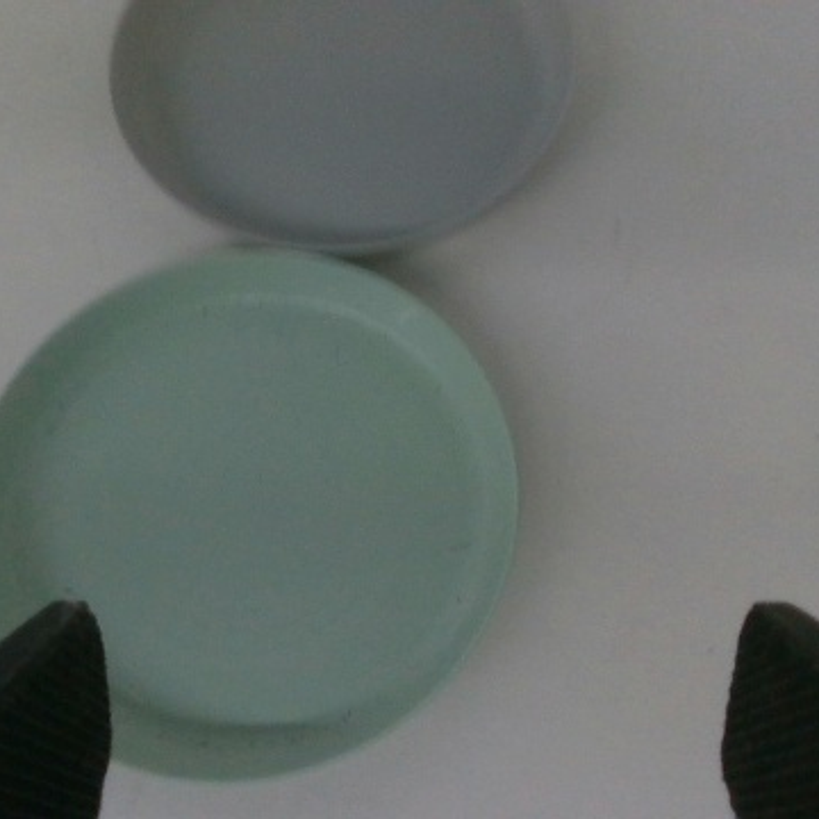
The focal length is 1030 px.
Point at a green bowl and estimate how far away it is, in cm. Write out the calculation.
Location: (246, 467)
Edges: (61, 330), (433, 688)
Apparent span = sqrt((433 - 61)^2 + (688 - 330)^2) = 516 px
Physical span ≈ 18.8 cm
Distance from the camera = focal length * physical span / apparent span = 1030 * 18.8 / 516 = 37.5 cm
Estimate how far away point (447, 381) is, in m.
0.379
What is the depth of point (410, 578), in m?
0.352
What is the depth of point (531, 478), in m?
0.366
